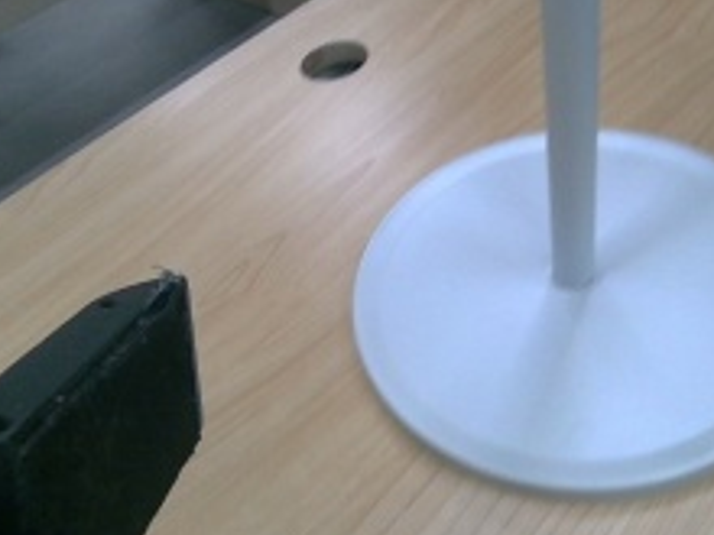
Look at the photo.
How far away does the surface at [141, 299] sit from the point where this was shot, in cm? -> around 8.7 cm
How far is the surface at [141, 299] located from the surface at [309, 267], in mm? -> around 289 mm
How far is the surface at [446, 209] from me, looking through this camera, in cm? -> around 36.6 cm
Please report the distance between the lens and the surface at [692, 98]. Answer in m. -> around 0.389 m
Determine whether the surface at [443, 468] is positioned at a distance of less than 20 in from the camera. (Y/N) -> Y
